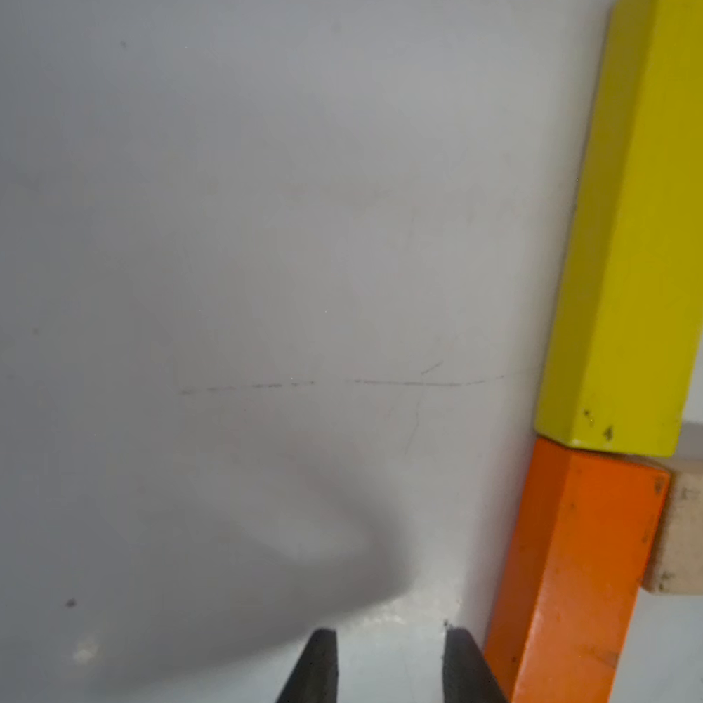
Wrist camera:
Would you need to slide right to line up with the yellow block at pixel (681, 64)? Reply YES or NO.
YES
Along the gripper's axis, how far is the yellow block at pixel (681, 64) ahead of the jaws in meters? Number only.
0.044
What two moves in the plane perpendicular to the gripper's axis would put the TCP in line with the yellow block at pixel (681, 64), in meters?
right 0.055; up 0.099
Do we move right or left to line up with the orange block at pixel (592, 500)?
right
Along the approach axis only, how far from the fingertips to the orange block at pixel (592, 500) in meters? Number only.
0.019
